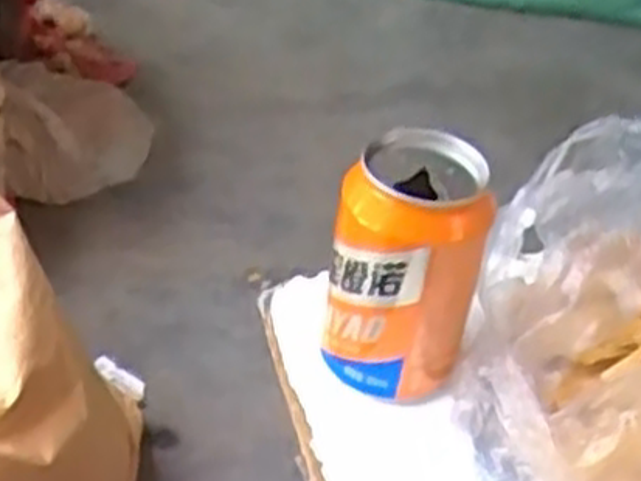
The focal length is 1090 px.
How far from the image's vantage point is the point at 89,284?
1.473 m

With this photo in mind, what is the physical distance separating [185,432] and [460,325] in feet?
2.567

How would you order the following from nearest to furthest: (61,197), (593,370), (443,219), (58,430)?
1. (443,219)
2. (593,370)
3. (58,430)
4. (61,197)

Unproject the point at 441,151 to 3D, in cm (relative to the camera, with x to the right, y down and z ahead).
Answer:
(5.3, -3.9, 48.4)

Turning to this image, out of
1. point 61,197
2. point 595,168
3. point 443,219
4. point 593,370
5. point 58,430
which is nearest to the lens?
point 443,219

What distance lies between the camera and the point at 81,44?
2207 mm

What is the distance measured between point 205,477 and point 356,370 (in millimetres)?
687

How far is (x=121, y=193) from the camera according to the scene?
160.6 centimetres

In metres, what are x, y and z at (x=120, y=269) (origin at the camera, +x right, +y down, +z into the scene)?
(-0.271, 0.039, 1.460)

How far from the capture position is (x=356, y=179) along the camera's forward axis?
0.466 metres

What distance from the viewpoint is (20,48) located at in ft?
7.404

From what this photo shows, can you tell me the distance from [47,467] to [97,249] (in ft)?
2.267

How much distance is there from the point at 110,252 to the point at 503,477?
1.062m

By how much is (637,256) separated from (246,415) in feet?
2.534

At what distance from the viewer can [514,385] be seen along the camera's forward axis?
45.4cm

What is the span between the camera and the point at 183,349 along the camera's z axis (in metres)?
1.366

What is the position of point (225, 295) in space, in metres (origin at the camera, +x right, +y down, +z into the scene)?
(-0.125, 0.073, 1.434)

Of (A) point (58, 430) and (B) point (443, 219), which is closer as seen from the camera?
(B) point (443, 219)

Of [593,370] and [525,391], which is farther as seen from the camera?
[593,370]

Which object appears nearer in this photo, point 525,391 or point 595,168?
point 525,391

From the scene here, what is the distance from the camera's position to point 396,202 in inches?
17.98

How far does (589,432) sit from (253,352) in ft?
3.046

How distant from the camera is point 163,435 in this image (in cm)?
118.9
